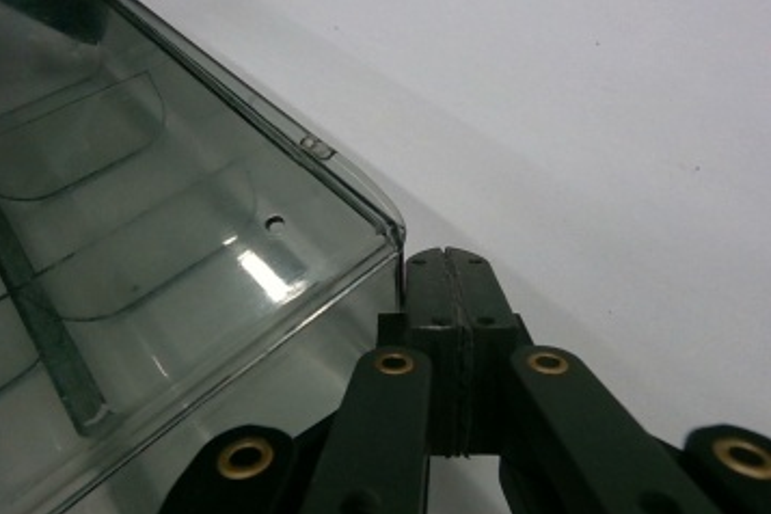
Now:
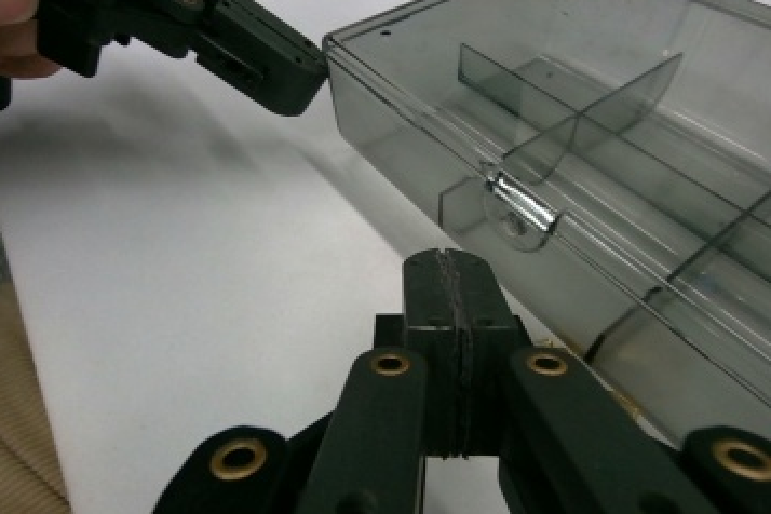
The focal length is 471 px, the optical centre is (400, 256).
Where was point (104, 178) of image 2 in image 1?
out of view
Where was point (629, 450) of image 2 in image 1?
on the gripper
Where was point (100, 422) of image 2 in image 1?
out of view
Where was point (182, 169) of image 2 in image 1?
out of view
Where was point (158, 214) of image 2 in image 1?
out of view
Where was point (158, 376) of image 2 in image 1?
out of view
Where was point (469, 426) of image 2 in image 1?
on the gripper
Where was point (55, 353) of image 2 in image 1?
out of view
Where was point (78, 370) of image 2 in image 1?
out of view
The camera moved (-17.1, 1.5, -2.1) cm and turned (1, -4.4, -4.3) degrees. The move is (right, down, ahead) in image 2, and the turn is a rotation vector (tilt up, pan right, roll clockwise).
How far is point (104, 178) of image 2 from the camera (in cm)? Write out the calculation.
Match in image 1: out of view, so can't triangulate
Estimated depth: about 18.9 cm
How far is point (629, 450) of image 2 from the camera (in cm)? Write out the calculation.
Match in image 1: it moves with the camera, so can't triangulate
Estimated depth: about 5.0 cm
